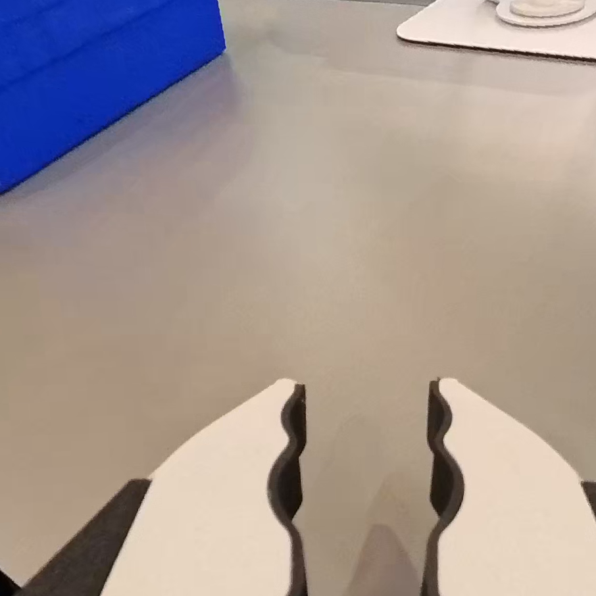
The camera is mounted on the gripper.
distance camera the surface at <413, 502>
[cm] 16.8 cm
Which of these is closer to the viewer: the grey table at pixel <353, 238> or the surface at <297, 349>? The surface at <297, 349>
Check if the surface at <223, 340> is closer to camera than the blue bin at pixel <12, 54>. Yep
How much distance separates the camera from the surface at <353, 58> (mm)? 510 mm
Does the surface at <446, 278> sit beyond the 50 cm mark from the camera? Nope
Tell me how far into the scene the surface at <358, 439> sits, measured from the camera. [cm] 19.4 cm
